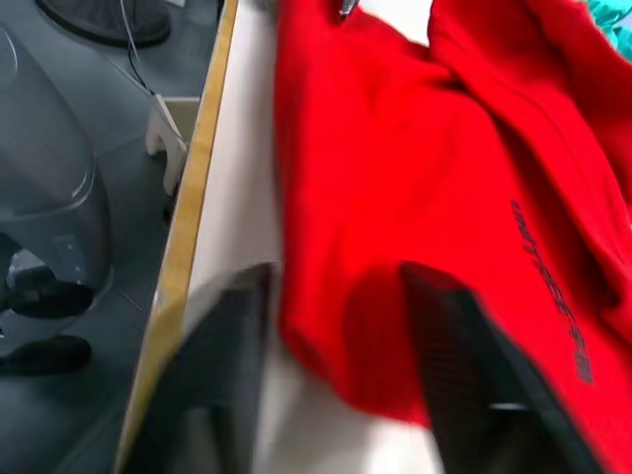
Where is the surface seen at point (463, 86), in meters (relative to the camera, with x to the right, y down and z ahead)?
(0.065, -0.065, 0.169)

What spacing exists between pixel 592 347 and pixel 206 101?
0.16m

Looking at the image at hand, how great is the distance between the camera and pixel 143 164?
101.6cm

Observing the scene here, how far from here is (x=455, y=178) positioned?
137 mm

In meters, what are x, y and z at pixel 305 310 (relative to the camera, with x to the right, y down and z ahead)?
(-0.003, 0.018, 0.091)

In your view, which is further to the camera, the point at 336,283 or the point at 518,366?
the point at 336,283

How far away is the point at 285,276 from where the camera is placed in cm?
9.7

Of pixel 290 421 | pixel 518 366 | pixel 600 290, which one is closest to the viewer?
pixel 518 366

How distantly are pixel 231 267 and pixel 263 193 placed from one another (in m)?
0.03

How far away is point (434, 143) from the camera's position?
14.8 centimetres

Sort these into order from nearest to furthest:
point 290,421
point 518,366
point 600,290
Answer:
point 518,366
point 290,421
point 600,290

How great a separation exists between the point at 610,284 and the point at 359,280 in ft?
0.31

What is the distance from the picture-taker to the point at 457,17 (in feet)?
0.59

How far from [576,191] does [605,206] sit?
0.060ft

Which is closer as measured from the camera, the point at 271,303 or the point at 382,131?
the point at 271,303

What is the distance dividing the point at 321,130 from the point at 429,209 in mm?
43

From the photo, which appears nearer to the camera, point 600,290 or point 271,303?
point 271,303

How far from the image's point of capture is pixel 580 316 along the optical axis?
0.13 m

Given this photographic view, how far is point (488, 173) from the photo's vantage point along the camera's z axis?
0.14 metres

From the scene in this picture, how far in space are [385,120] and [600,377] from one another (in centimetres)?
11.2

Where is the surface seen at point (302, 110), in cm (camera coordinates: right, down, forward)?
(-0.4, -4.0, 12.4)

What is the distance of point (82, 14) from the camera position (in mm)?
1013

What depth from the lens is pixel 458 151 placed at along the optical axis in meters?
0.15
